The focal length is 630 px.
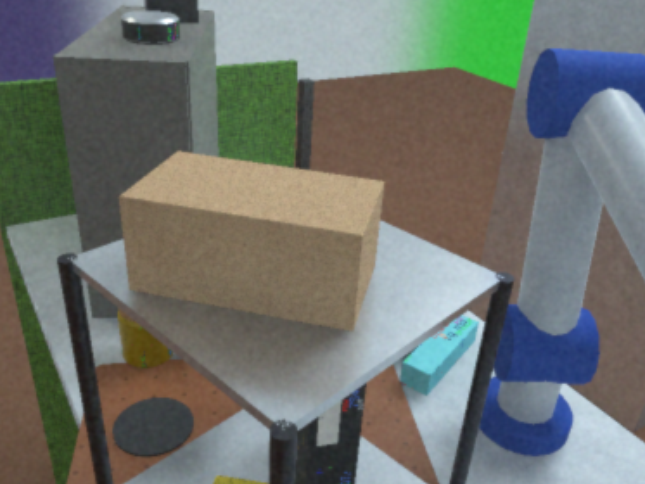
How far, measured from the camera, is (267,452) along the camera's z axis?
806mm

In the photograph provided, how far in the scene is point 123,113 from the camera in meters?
0.893

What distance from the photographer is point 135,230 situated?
0.513m

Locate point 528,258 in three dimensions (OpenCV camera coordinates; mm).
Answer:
(257, 21, 783)

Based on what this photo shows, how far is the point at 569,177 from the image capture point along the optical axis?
719 millimetres

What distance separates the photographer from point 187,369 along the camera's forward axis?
3.124ft

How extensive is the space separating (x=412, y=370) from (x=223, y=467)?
304 mm

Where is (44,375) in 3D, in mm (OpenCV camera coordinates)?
(-658, 318, 1509)

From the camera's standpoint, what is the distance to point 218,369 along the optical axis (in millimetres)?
462

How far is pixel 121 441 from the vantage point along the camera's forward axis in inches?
32.18

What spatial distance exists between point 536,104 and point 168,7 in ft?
2.179

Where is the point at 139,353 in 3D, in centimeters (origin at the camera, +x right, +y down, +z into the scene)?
(-26.7, 16.3, 92.9)

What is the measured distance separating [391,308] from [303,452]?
0.737 feet

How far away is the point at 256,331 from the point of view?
0.504 metres

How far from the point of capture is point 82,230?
3.206 ft
